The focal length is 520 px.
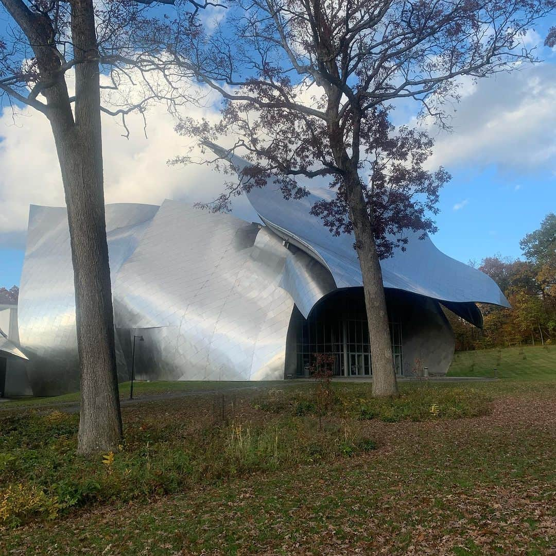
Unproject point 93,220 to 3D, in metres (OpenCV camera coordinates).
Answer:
(-2.80, -0.87, 7.83)

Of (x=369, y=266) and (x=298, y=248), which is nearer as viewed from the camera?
(x=369, y=266)

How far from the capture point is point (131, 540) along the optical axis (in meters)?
4.29

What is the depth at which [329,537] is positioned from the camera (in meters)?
4.16

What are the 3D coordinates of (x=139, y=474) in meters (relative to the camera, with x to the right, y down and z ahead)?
(-1.57, 2.24, 5.87)

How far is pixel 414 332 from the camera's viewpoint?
103 feet

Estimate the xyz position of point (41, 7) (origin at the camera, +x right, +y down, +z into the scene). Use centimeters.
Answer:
(-378, -431, 823)

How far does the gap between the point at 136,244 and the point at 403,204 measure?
1706 cm

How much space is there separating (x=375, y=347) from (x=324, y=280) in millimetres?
9476

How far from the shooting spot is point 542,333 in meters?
56.3

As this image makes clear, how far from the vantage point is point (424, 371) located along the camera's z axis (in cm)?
2881

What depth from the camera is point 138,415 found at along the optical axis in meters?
11.9

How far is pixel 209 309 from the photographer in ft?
81.7

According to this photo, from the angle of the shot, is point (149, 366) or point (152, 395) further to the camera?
point (149, 366)

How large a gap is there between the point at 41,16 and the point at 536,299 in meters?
55.4

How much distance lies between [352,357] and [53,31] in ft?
81.5

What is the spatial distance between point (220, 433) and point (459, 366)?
118 feet

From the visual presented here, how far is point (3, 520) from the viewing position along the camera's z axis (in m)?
4.83

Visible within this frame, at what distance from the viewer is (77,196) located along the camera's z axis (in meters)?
7.83

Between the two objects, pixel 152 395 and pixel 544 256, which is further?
pixel 544 256

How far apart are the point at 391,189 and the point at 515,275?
50581 mm

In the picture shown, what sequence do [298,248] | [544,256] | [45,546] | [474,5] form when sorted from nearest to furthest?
[45,546]
[474,5]
[298,248]
[544,256]

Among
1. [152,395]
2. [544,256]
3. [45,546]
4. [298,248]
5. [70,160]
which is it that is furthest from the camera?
[544,256]
